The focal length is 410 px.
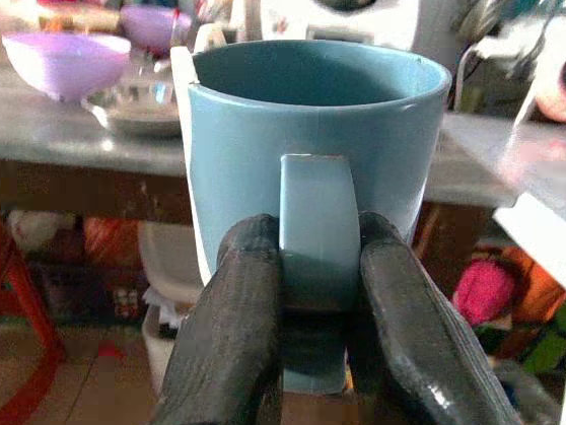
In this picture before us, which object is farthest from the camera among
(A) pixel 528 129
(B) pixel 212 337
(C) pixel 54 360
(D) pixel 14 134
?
(C) pixel 54 360

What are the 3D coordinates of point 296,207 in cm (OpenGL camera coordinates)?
(0.2, 0.1, -7.7)

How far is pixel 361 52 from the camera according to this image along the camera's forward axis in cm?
14.8

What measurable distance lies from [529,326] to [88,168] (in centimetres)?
97.9

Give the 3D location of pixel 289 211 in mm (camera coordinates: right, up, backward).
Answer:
(1, 0, -77)

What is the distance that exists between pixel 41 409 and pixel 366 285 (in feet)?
3.503

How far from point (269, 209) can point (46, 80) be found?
0.485m

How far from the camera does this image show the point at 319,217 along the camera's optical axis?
0.248 ft

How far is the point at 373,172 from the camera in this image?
0.306ft

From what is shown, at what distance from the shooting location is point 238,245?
7.7cm

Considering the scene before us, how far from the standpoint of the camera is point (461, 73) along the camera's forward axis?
77.4cm

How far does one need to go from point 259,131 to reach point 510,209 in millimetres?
425

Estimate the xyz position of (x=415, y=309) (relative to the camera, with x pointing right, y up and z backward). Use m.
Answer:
(0.019, -0.014, -0.061)

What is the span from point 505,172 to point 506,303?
56.8 cm

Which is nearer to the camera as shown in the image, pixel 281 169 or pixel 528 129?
pixel 281 169

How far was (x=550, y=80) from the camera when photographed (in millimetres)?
657

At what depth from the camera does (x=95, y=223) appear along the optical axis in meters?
0.963

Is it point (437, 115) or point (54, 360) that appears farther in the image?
point (54, 360)

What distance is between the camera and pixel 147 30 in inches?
30.70

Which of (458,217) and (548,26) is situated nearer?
(458,217)

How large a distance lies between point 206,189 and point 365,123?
0.046 meters

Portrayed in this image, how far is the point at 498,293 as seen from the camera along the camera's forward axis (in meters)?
0.912

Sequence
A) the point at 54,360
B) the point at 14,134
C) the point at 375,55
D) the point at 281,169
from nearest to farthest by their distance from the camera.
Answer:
the point at 281,169 < the point at 375,55 < the point at 14,134 < the point at 54,360
